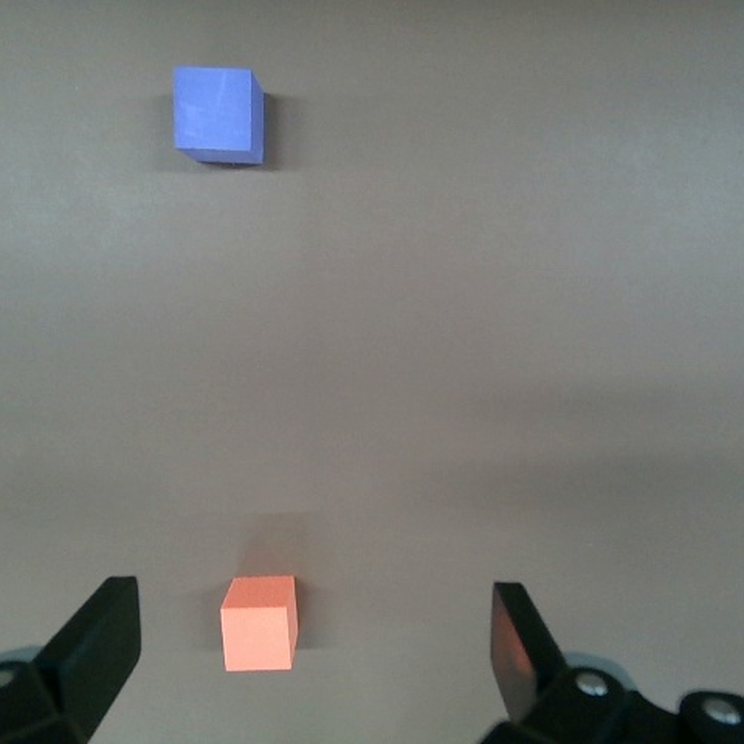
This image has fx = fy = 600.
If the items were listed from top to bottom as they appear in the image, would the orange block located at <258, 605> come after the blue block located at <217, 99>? yes
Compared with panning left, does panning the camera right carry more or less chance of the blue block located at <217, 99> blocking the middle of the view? less
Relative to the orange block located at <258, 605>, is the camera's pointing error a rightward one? yes
